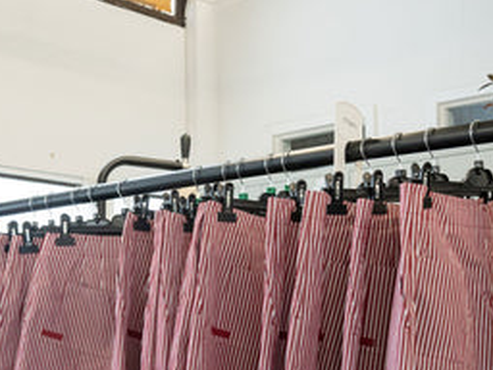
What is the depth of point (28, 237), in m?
2.262
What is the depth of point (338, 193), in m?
1.698
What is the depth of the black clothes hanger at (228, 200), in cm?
181.0
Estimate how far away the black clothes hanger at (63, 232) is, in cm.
210.5
